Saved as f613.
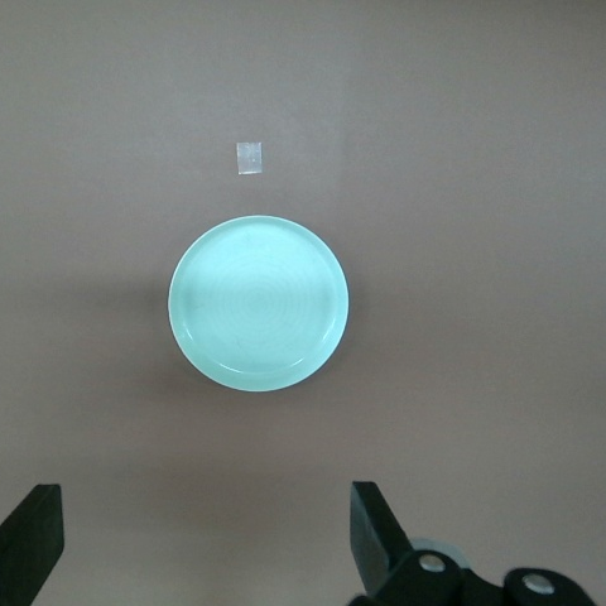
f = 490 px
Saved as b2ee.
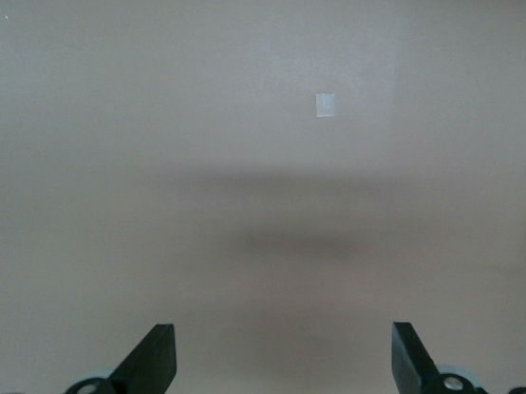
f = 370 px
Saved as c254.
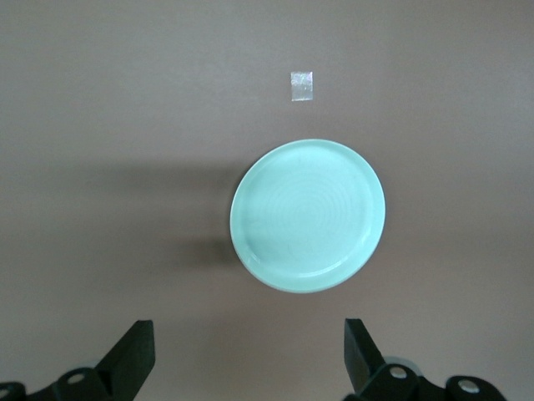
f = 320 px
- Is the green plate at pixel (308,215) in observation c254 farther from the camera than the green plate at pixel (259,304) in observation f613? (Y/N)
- N.
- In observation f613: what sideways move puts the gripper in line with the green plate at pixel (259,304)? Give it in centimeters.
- 3.3 cm to the right.
